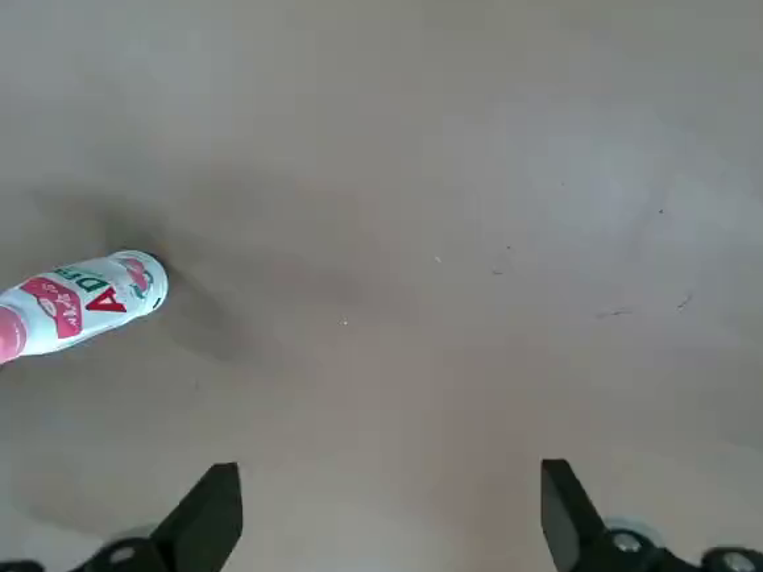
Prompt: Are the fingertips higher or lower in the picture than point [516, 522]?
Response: higher

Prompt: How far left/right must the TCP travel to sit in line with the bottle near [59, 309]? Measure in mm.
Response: 258 millimeters to the left

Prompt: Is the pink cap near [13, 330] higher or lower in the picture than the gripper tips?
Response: higher

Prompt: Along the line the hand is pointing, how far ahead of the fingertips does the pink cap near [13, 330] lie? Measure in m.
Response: 0.176 meters

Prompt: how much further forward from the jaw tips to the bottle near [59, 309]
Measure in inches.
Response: 8.5 inches

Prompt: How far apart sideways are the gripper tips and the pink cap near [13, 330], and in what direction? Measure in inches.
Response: 10.2 inches to the left

